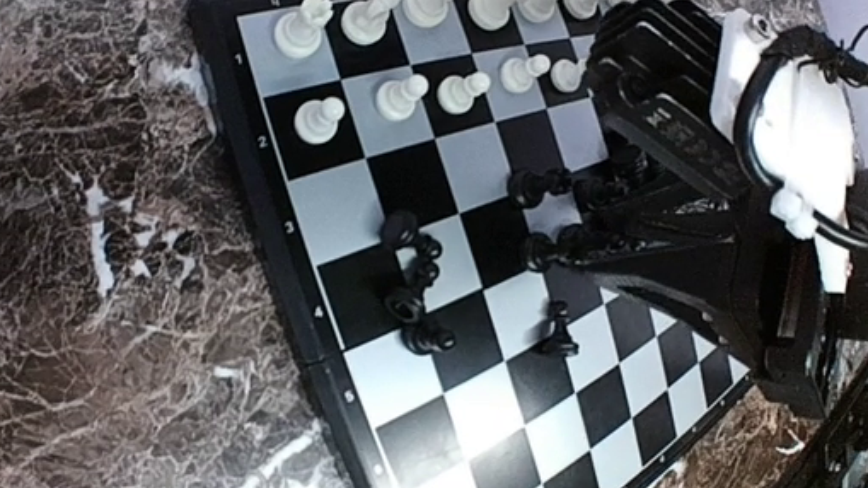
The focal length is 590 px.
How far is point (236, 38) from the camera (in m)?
0.20
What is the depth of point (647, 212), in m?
0.22
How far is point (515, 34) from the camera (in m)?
0.26
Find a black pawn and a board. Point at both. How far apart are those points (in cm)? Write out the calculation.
Black pawn: pixel (558, 345), depth ≈ 23.9 cm
Board: pixel (478, 444), depth ≈ 22.9 cm
Difference across the image ≈ 5.2 cm
Depth difference = 23.9 - 22.9 = 1.0 cm
Distance = √(difference across the image² + depth difference²) = √(5.2² + 1.0²) = 5.3 cm
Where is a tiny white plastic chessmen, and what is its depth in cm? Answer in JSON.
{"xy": [398, 94], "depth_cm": 21.4}
